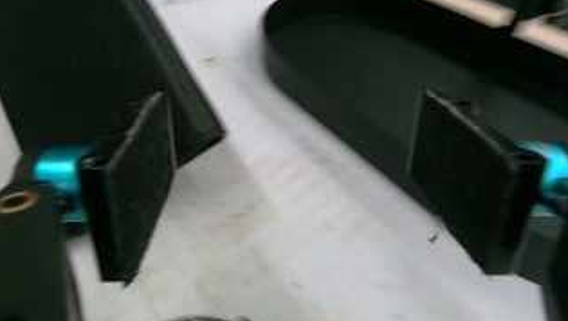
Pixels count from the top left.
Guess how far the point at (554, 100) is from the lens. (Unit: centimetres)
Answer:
~27.7 centimetres
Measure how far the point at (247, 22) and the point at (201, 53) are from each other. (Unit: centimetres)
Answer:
~6.4 centimetres
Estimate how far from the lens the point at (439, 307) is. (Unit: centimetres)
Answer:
~17.4 centimetres
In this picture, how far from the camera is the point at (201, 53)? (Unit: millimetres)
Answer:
~310 millimetres
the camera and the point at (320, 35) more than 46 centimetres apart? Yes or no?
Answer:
no
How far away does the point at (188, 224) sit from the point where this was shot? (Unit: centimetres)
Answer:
~19.7 centimetres
